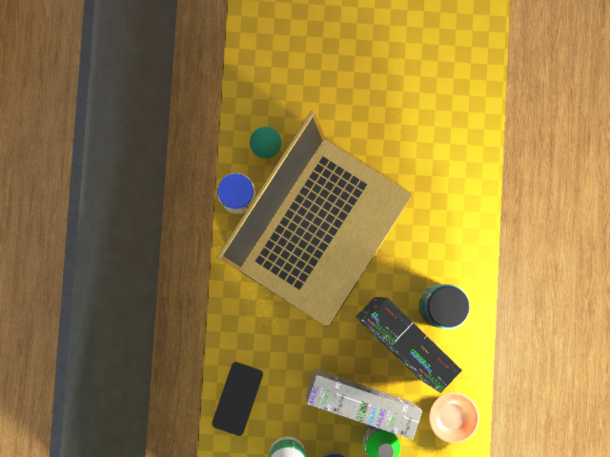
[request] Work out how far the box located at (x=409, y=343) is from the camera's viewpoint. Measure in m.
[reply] 1.77 m.
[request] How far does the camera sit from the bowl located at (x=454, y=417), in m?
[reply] 2.03 m.
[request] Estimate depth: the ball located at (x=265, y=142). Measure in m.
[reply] 2.00 m.
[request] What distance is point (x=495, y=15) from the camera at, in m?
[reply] 2.10 m.
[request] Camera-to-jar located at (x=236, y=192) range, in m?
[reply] 1.96 m.
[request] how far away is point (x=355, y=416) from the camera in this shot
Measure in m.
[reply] 1.87 m.
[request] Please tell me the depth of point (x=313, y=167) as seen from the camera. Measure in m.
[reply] 2.05 m.
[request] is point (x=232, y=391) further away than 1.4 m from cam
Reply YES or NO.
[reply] YES.
